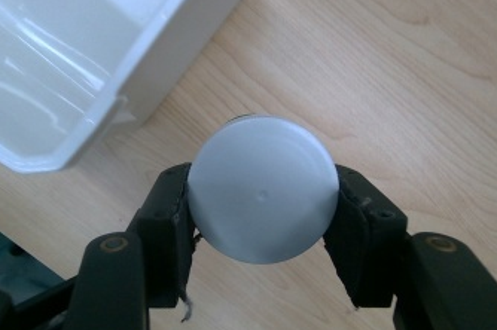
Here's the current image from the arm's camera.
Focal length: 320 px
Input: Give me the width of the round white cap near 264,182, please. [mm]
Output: 40
